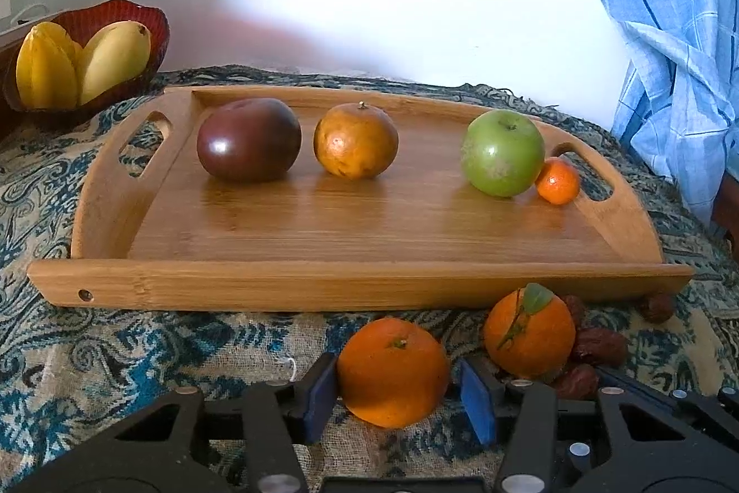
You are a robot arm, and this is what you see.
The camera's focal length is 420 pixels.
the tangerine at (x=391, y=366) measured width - 38 mm
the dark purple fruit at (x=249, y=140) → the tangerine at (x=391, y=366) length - 159 mm
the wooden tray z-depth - 193 mm
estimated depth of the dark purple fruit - 218 mm
